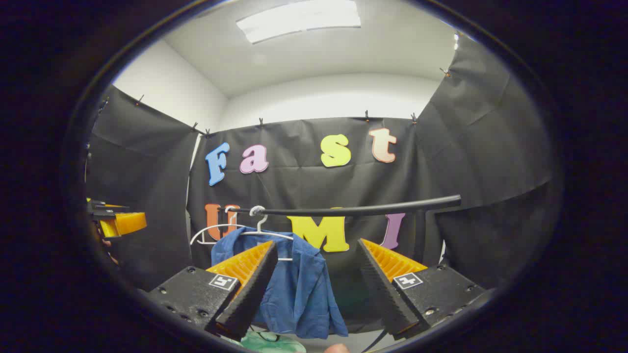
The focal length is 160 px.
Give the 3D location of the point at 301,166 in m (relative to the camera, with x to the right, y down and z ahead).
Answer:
(-0.084, -0.096, 0.988)

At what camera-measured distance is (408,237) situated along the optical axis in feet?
2.556

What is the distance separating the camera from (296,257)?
40.7cm

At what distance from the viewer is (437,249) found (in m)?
0.688

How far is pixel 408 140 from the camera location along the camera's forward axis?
0.969 meters

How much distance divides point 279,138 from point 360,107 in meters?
1.135

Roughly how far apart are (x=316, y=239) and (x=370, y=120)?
1.003 metres

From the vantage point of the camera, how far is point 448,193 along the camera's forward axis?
25.15 inches

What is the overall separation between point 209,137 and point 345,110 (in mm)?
1497

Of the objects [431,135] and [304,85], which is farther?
[304,85]

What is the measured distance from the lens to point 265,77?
1.902 meters

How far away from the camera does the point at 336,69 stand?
71.26 inches

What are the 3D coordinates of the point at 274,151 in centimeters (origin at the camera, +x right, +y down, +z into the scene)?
(-28.2, -22.9, 104.6)

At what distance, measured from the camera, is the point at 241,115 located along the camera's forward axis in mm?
2016

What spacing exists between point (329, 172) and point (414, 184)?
565 millimetres

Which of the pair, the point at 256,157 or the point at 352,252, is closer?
the point at 352,252

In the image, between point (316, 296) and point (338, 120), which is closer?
point (316, 296)
